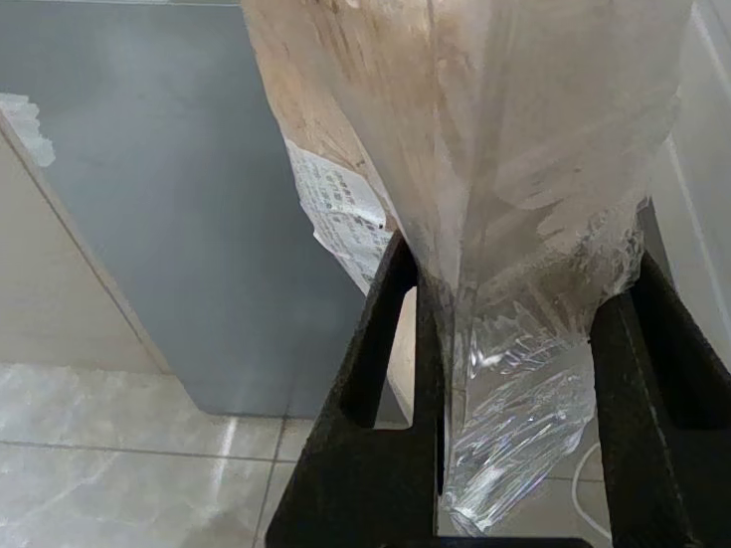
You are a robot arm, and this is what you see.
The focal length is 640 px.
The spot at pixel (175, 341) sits 0.97 m from the camera.
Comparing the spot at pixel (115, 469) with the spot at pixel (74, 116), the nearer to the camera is the spot at pixel (74, 116).
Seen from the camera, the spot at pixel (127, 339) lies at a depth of 1.15 m.
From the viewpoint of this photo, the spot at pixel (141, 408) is 1.18 m away.
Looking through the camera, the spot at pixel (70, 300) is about 1.07 m away.
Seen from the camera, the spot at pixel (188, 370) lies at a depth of 1.04 m.
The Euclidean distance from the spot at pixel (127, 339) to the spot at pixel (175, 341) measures 0.21 m.
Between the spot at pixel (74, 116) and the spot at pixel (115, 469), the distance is 0.67 m.
